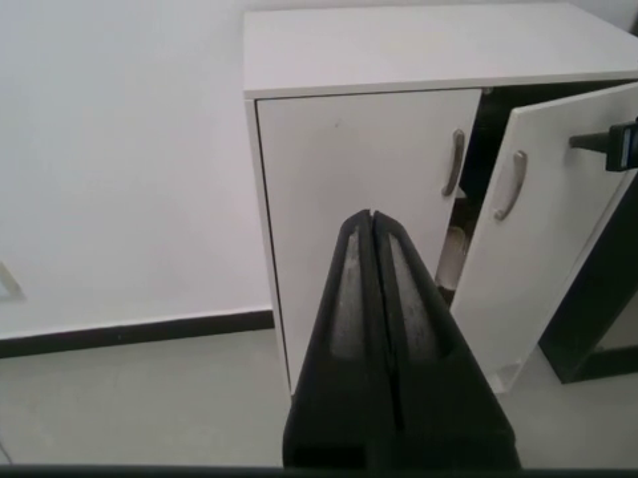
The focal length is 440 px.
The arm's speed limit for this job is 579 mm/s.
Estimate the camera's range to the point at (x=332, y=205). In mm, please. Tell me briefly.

Around 531 millimeters.

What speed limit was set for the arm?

579 mm/s

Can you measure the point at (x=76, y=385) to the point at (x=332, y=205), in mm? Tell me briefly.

Somewhere around 861 millimeters.

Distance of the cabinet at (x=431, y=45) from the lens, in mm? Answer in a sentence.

It's roughly 507 millimeters from the lens.

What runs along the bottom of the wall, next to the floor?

A black baseboard runs along the bottom of the wall, next to the floor.

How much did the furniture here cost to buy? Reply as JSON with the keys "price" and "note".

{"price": null, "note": "The price can't be told from the photo."}

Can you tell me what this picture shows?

A closed black gripper points toward a low white two-door cabinet with one door ajar, standing against a white wall on a pale floor.

